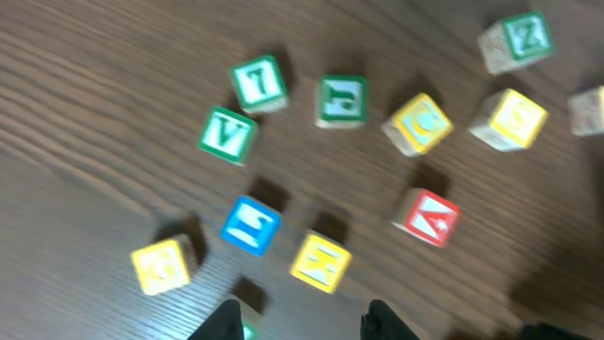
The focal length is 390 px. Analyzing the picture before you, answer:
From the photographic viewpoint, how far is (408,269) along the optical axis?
0.284 m

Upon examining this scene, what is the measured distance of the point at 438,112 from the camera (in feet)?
0.847

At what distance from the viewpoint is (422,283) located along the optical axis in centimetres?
28.4

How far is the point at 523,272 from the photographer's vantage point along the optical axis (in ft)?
0.941

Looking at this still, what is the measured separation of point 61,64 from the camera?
11.04 inches

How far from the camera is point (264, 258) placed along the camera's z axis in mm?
280

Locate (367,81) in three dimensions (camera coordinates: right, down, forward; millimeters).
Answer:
(49, -65, 289)

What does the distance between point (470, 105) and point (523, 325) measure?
17.1cm

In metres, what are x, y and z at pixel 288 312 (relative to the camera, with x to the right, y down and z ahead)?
(-0.010, 0.104, 0.279)

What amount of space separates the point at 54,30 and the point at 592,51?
0.402m

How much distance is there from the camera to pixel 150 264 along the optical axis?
0.247m

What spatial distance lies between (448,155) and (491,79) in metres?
0.066

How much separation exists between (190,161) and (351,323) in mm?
168

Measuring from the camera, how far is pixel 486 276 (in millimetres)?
286

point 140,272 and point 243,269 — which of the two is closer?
point 140,272

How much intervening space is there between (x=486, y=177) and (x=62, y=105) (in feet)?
1.039

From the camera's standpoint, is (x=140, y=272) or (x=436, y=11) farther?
(x=436, y=11)

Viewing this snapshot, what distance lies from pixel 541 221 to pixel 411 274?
0.107 m

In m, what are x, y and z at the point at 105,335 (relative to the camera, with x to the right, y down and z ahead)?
(-0.143, 0.121, 0.273)

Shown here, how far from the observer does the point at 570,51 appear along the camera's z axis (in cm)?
29.6

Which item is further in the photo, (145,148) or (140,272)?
(145,148)
